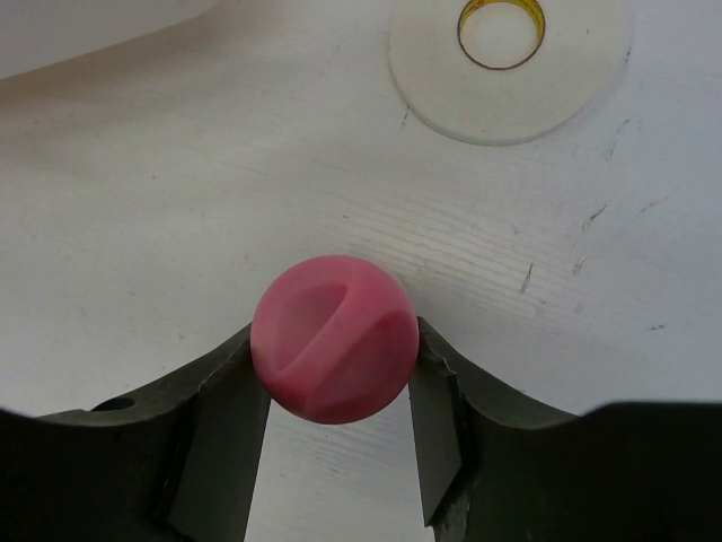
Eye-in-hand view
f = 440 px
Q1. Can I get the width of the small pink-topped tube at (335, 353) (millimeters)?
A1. Something like 45 mm.

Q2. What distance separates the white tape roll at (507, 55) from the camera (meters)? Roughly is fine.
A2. Close to 0.22 m.

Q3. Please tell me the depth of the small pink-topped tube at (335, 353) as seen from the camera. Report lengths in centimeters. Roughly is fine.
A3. Estimated at 11 cm.

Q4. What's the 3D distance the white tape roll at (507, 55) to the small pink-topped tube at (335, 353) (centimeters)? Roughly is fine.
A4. Approximately 18 cm.

